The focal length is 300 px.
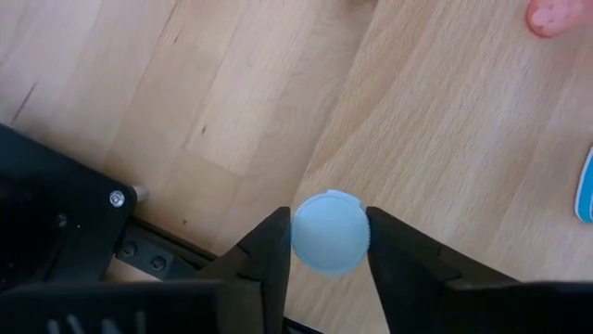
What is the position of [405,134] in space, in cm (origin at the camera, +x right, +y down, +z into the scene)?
(5.6, -1.8, 15.9)

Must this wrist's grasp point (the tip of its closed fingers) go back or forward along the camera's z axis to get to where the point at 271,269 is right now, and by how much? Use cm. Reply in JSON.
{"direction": "back", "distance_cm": 4.1}

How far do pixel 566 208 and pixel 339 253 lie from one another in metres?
0.140

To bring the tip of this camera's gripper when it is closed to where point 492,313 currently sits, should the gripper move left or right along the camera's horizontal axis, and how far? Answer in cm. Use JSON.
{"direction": "right", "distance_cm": 1.8}

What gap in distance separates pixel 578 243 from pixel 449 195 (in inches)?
2.88

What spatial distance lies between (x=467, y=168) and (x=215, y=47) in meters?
0.175

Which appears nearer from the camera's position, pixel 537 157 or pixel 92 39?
pixel 537 157

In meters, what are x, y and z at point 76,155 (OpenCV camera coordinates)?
(-0.157, -0.010, 0.209)

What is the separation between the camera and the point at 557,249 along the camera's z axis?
0.520 feet

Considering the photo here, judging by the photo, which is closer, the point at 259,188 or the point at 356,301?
the point at 356,301

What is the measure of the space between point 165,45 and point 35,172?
11.5 cm

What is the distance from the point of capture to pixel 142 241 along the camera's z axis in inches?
7.30

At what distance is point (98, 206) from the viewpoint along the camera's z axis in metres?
0.185

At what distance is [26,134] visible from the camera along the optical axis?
8.27 inches

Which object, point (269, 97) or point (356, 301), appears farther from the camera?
point (269, 97)

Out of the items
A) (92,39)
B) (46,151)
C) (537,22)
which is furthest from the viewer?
(92,39)

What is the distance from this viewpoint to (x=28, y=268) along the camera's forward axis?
0.181 metres

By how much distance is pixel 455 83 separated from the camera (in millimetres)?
157

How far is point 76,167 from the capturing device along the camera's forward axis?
0.608 ft

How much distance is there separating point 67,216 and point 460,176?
0.231 metres

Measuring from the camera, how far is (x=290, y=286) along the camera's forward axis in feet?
0.532

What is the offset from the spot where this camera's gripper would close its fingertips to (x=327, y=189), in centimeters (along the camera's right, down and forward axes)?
(0.5, -0.8, 5.1)

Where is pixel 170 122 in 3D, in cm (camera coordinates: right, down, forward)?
(-8.9, -3.3, 20.7)

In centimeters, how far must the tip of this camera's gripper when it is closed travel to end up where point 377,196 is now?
6.0

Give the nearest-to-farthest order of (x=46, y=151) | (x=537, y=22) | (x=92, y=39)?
(x=537, y=22), (x=46, y=151), (x=92, y=39)

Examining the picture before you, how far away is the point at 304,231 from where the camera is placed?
0.104 m

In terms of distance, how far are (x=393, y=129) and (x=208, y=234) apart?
0.460 feet
